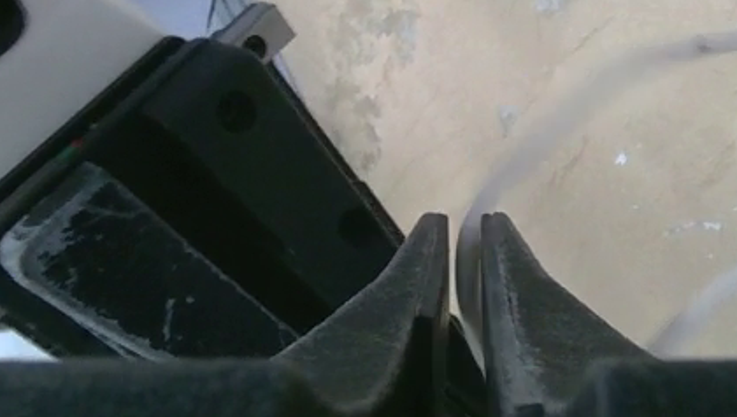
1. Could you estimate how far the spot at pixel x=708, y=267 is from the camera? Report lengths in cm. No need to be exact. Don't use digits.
Thirty centimetres.
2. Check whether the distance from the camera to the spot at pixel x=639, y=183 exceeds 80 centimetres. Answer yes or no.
No.
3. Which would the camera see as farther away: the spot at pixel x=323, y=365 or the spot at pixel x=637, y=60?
The spot at pixel x=637, y=60.
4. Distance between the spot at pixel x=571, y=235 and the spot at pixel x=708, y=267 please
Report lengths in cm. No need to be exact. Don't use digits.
Eight centimetres.
